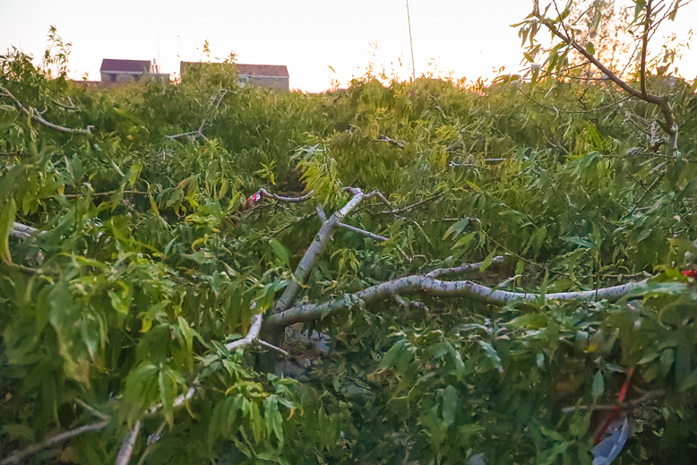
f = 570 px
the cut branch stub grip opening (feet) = 0.2
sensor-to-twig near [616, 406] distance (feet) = 4.2
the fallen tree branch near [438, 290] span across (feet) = 0.2
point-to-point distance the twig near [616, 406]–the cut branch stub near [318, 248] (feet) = 4.5
